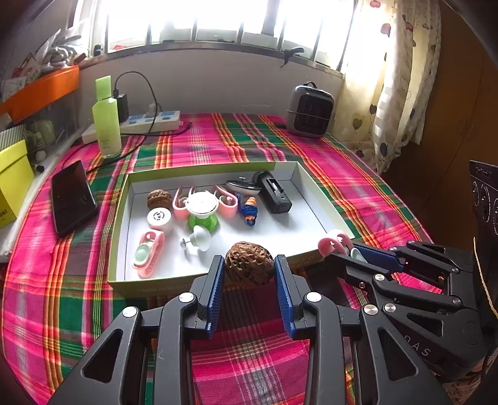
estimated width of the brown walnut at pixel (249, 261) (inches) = 1
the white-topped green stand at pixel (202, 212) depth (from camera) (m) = 0.18
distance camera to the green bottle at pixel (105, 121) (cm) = 24
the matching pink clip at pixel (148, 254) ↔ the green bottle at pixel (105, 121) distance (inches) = 10
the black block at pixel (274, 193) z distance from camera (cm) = 24
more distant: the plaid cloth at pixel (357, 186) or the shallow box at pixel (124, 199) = plaid cloth
